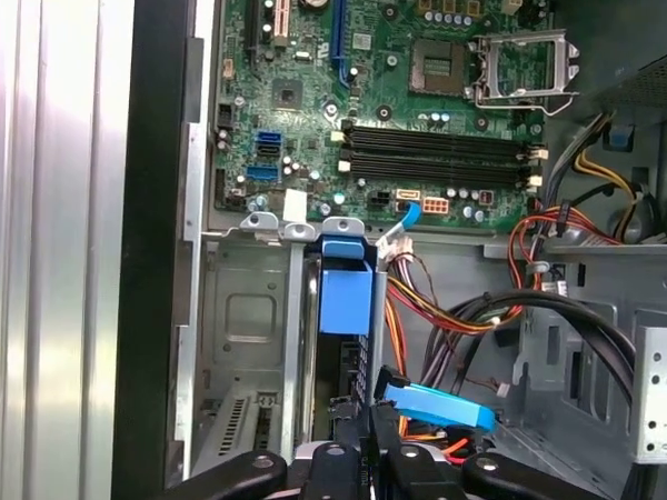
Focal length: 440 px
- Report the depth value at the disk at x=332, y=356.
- About 7.4 in from the camera.
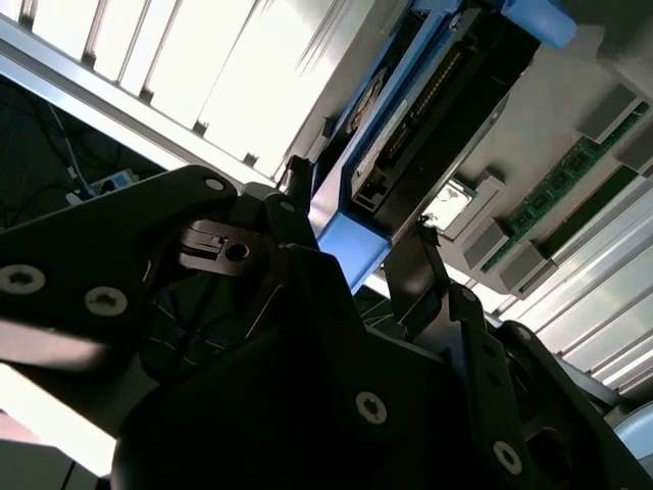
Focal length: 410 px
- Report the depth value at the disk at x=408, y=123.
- About 4.6 in from the camera.
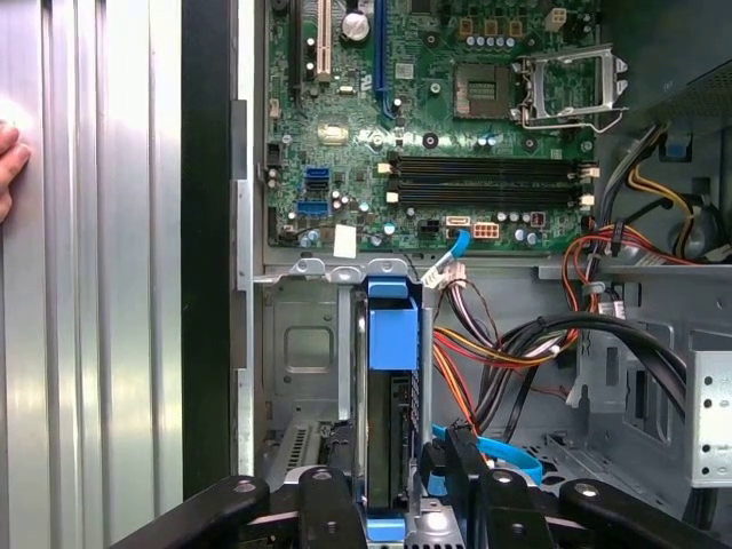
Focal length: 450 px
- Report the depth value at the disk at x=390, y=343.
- About 7.6 in from the camera.
